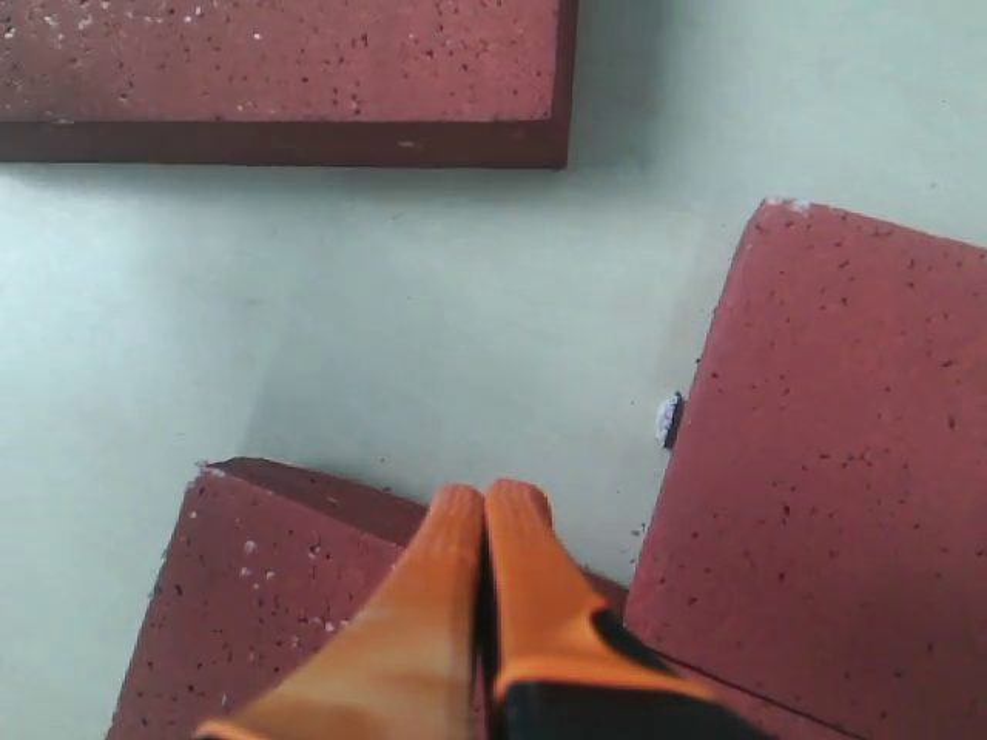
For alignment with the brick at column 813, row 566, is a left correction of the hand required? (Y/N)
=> N
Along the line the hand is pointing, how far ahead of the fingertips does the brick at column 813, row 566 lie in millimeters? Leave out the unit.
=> 52
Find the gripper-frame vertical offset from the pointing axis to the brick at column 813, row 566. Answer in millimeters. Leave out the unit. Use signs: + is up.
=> -45
